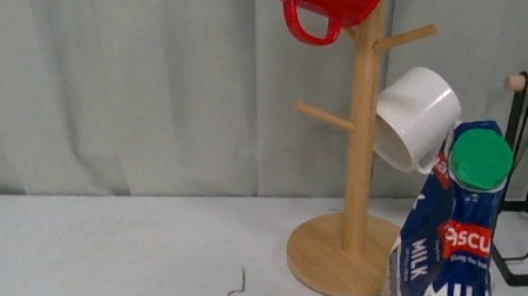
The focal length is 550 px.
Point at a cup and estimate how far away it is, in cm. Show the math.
Pixel: (418, 108)
Edge pixels: (387, 163), (438, 75)
Apparent size = √((438 - 387)² + (163 - 75)²) = 102 px
Physical size ≈ 8.9 cm
Depth = focal length × physical size / apparent size = 550 × 8.9 / 102 = 48.0 cm
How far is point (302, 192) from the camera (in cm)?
61.3
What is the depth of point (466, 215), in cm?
27.9
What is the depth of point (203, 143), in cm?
56.4
